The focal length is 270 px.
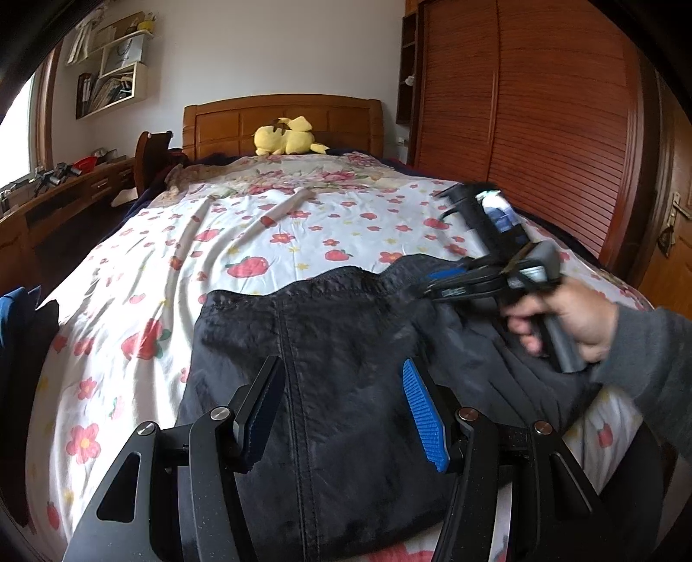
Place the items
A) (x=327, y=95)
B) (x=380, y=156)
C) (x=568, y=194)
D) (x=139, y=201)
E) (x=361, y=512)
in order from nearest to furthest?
(x=361, y=512), (x=568, y=194), (x=139, y=201), (x=327, y=95), (x=380, y=156)

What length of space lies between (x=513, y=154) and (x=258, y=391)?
129.1cm

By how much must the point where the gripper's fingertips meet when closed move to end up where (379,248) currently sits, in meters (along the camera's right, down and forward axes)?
(0.061, -0.122, 0.359)

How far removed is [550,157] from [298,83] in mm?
1746

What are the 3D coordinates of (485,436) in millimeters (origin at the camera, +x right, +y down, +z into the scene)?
(40, 40, 63)

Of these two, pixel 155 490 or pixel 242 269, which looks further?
pixel 242 269

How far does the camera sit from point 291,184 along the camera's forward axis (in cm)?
108.0

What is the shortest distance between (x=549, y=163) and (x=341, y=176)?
38.02 inches

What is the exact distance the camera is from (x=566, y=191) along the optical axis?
692mm

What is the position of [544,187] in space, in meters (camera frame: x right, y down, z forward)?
(0.777, -0.428, 0.792)

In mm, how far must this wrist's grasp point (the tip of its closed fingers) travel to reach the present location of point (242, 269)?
314

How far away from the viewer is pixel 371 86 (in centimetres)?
169.6

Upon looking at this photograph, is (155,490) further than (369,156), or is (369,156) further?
(369,156)

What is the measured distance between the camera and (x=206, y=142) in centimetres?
146.4

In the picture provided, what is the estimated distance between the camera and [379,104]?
1.786 meters

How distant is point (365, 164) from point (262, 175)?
0.657 metres

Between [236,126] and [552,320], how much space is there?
2.001m

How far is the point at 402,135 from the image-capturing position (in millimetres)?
2003

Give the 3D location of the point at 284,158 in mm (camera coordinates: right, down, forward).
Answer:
(-375, -837, 1477)

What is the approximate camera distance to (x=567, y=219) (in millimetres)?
719

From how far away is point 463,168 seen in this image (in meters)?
1.263

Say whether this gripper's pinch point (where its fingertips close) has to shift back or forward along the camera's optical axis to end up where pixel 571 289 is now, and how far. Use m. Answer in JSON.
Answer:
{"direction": "forward", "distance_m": 0.045}

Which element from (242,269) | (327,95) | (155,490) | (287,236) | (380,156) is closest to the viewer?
(155,490)

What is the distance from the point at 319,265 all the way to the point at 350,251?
0.073 m

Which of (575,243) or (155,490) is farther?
(575,243)

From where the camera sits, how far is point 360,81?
1.653 meters

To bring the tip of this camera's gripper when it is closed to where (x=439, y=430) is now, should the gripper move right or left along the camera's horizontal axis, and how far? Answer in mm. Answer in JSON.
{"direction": "right", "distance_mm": 28}
